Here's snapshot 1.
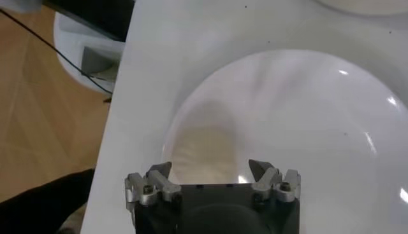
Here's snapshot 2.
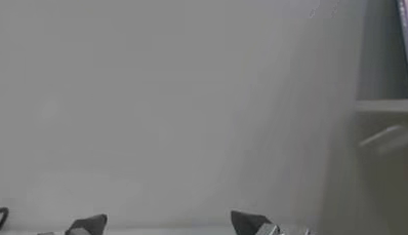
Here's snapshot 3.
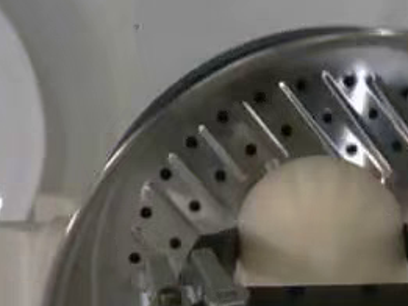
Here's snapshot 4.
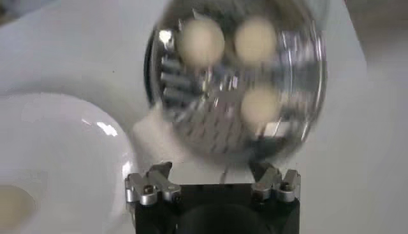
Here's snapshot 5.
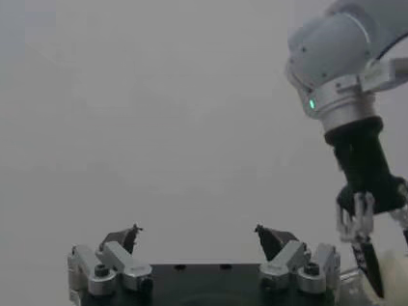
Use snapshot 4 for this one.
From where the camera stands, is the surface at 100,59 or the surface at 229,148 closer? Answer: The surface at 229,148
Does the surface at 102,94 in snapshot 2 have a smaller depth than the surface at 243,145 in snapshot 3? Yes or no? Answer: No
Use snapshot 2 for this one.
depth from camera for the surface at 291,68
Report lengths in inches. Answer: Around 26.3 in
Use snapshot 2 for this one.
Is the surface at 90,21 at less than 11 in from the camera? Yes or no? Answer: No
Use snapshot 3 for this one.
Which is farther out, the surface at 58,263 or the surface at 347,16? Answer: The surface at 347,16
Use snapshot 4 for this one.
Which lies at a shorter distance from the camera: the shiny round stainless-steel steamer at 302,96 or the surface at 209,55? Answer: The surface at 209,55
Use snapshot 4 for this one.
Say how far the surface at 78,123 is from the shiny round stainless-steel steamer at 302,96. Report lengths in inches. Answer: Around 17.1 in
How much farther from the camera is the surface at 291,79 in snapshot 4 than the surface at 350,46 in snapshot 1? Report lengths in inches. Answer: 5.5 in
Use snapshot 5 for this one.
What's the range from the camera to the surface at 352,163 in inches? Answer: Around 14.4 in
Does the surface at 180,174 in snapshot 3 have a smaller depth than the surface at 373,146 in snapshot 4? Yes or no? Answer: Yes
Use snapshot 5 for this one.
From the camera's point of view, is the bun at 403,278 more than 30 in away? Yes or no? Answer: No
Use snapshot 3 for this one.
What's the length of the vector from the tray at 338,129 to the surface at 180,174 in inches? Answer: Around 3.7 in
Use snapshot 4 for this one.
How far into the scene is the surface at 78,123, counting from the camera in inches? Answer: Around 16.0 in
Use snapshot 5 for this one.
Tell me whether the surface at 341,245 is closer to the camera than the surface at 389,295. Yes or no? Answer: No
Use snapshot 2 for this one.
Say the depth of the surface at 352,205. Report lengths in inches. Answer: Around 28.2 in
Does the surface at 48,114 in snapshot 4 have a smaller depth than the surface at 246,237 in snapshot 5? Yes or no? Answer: Yes
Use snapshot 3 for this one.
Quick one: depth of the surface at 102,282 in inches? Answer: Around 12.0 in
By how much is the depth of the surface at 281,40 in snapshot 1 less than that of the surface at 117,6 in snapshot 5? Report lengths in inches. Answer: 20.1 in
